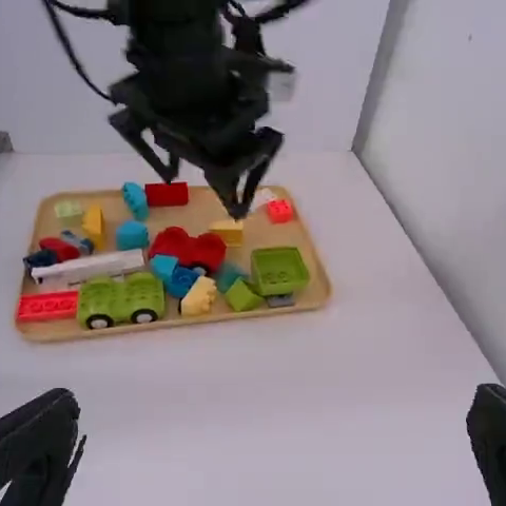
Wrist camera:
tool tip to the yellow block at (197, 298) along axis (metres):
0.346
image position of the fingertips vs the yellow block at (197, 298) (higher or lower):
lower
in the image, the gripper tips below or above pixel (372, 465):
above
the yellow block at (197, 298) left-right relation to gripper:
left
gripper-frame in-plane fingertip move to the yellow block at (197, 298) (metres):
left 0.091, down 0.183
